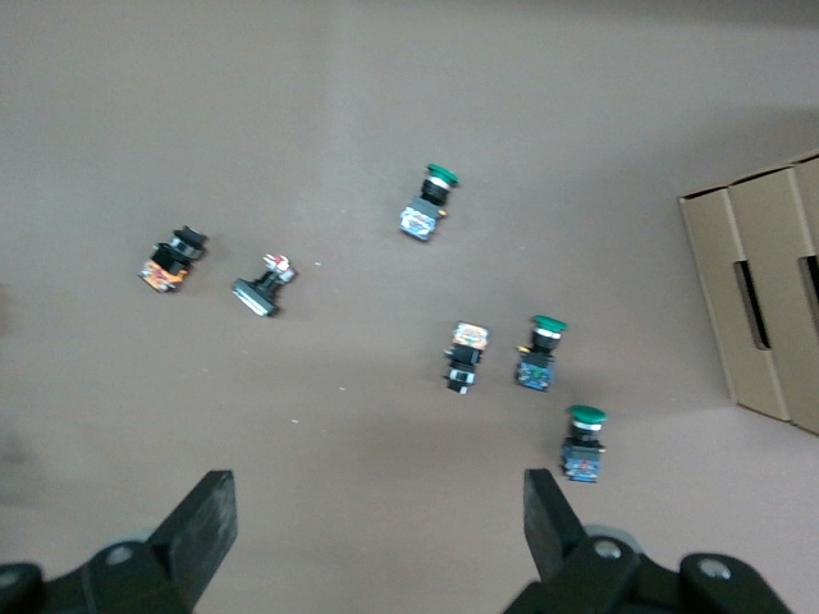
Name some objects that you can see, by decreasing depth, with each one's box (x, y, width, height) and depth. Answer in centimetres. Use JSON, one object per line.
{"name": "beige cardboard box", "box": [681, 188, 107, 232], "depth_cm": 50.4}
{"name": "beige cardboard box", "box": [728, 168, 91, 264], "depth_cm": 41.8}

